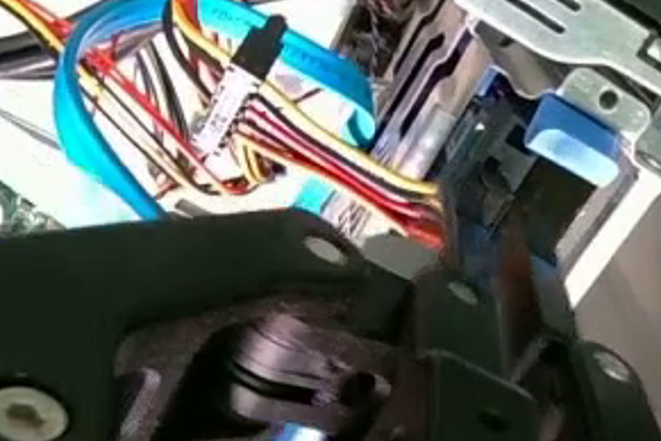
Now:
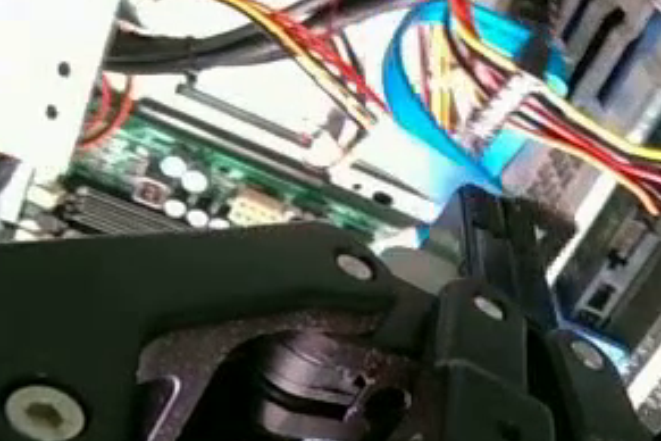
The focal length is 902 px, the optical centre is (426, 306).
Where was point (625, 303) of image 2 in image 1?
hidden
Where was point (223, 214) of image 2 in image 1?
hidden
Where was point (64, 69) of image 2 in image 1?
out of view
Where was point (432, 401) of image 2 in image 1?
on the gripper
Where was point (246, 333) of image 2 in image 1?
on the gripper
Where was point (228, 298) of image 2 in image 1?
on the gripper
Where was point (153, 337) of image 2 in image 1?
on the gripper
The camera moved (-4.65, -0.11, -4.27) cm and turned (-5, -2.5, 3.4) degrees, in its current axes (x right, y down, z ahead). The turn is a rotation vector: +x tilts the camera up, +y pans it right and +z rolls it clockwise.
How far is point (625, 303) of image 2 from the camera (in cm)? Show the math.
Same point in image 1: hidden, so can't triangulate
Depth by eye ≈ 22.9 cm
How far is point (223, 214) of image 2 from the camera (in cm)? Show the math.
Same point in image 1: hidden, so can't triangulate
Depth by eye ≈ 35.7 cm
